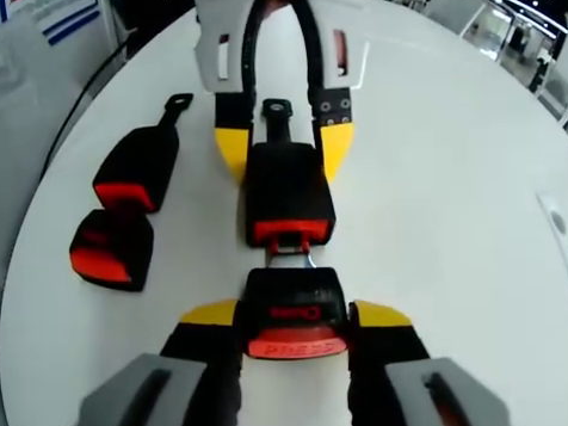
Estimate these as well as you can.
Point (85, 171) appears at a camera distance of 7.0 in.
Point (207, 139) appears at a camera distance of 8.1 in.
Point (462, 315) appears at a camera distance of 5.2 in.
Point (113, 78) appears at a camera distance of 11.0 in.
Point (303, 294) appears at a camera distance of 4.6 in.
